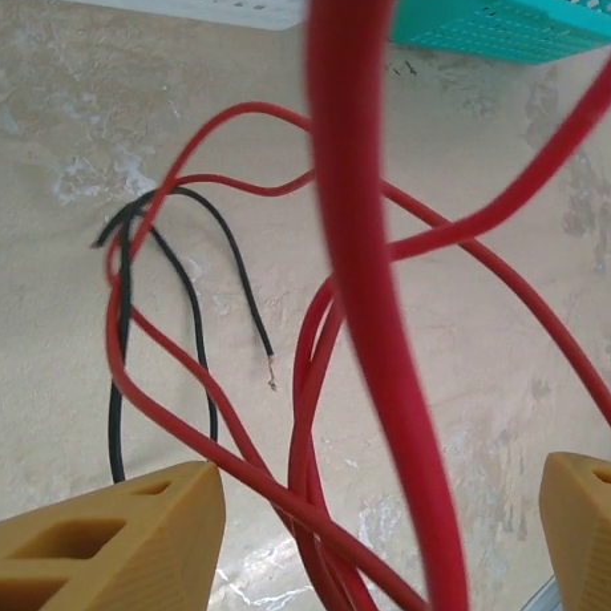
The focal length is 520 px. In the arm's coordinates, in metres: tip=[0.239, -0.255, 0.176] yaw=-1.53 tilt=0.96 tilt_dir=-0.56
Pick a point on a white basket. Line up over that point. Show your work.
White basket: pixel (267, 1)
Going straight down, the gripper lands at: (132, 456)
Offset right in the picture ≈ 0.019 m
Offset up in the picture ≈ 0.207 m
Picture right, in the arm's axes = (cos(yaw), sin(yaw)) = (cos(-1.53), sin(-1.53)) = (0.041, -0.999)
Picture up, in the arm's axes = (-sin(yaw), cos(yaw)) = (0.999, 0.041)
Move = offset right × picture right + offset up × picture up = 0.019 × (0.041, -0.999) + 0.207 × (0.999, 0.041) = (0.208, -0.010) m
Target = tip + move = (0.239, -0.255) + (0.208, -0.010) = (0.447, -0.265) m
Distance to move = √(0.208² + (-0.010)²) = 0.208 m
Already lined up (within 0.02 m)? 0.208 ≥ 0.02, so no
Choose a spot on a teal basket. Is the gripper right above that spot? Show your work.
Teal basket: pixel (472, 24)
Going straight down, the gripper lands at: (132, 456)
Offset right in the picture ≈ 0.148 m
Offset up in the picture ≈ 0.258 m
Picture right, in the arm's axes = (cos(yaw), sin(yaw)) = (cos(-1.53), sin(-1.53)) = (0.041, -0.999)
Picture up, in the arm's axes = (-sin(yaw), cos(yaw)) = (0.999, 0.041)
Move = offset right × picture right + offset up × picture up = 0.148 × (0.041, -0.999) + 0.258 × (0.999, 0.041) = (0.264, -0.137) m
Target = tip + move = (0.239, -0.255) + (0.264, -0.137) = (0.503, -0.392) m
Distance to move = √(0.264² + (-0.137)²) = 0.297 m
Lined up (within 0.02 m)? 0.297 ≥ 0.02, so no
